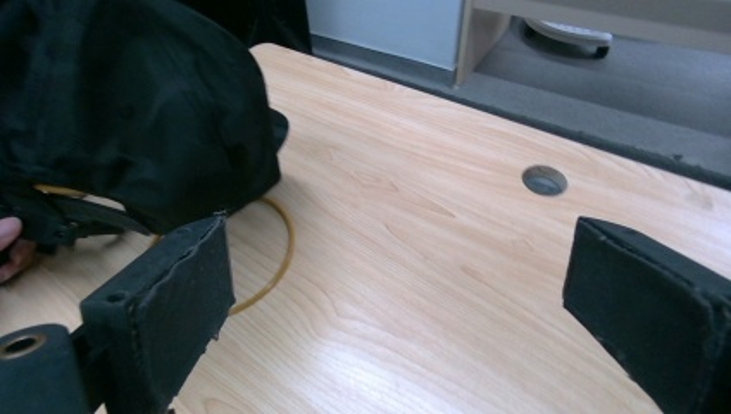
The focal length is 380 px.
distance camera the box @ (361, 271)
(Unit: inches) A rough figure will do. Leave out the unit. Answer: not in this picture
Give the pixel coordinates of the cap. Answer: (130, 112)
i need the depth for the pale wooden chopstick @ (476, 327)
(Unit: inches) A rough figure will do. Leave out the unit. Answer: can't see any pale wooden chopstick
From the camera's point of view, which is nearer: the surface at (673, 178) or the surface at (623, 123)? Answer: surface at (673, 178)
